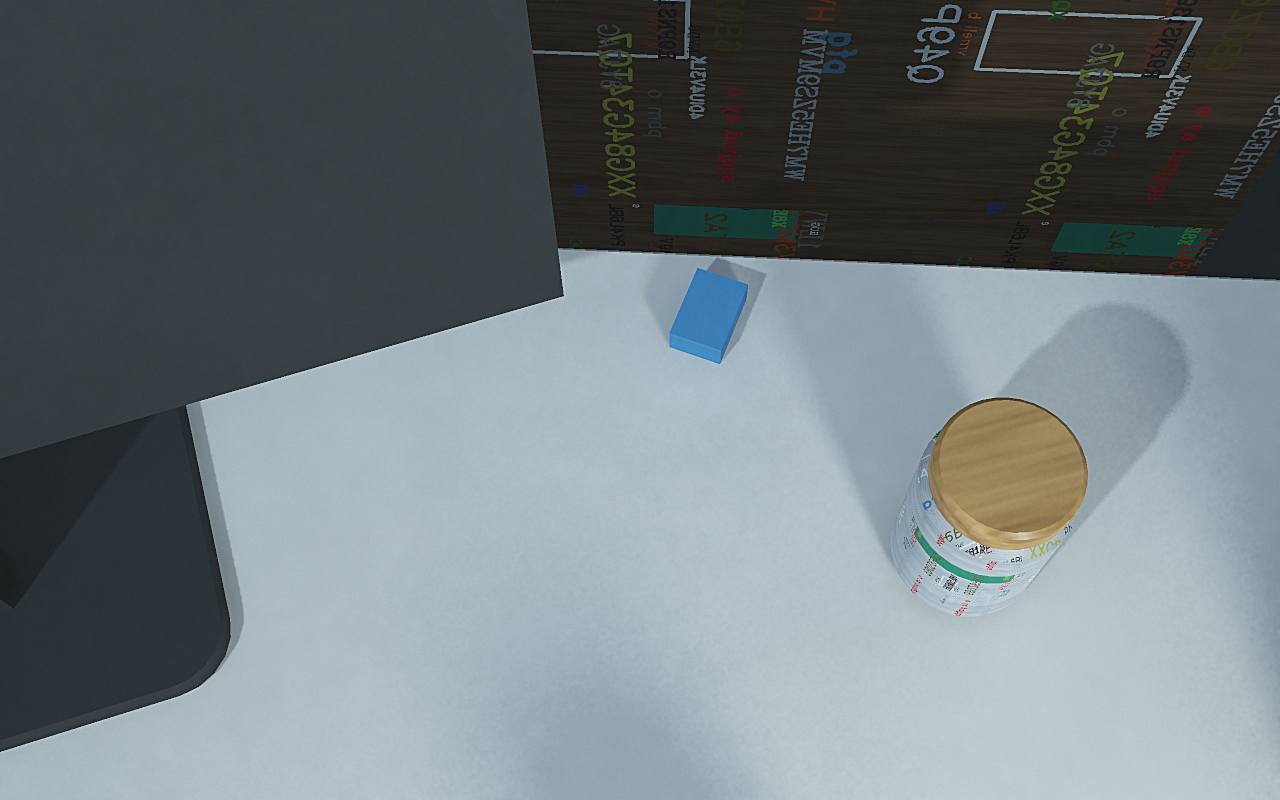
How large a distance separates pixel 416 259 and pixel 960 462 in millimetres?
207

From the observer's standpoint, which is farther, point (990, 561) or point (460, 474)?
point (460, 474)

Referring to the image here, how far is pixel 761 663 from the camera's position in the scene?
582 mm

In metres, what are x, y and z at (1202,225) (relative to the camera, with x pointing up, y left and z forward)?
(0.144, -0.466, 1.177)

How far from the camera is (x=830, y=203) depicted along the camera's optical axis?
3.873 ft

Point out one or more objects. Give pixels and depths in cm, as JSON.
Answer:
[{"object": "jar", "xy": [988, 506], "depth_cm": 50.6}]

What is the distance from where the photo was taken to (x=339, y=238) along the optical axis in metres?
0.472

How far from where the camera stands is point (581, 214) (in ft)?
3.999

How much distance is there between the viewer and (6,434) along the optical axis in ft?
1.690

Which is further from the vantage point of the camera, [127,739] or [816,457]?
[816,457]

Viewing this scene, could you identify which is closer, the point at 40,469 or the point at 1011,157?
the point at 40,469

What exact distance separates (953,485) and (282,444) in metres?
0.293

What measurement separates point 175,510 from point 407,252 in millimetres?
188

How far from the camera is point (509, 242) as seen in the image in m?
0.507

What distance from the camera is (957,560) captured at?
53.0 cm

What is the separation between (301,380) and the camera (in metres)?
0.638

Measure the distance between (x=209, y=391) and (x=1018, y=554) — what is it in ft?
1.002

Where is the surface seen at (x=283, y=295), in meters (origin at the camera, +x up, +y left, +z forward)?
(0.036, 0.123, 0.492)
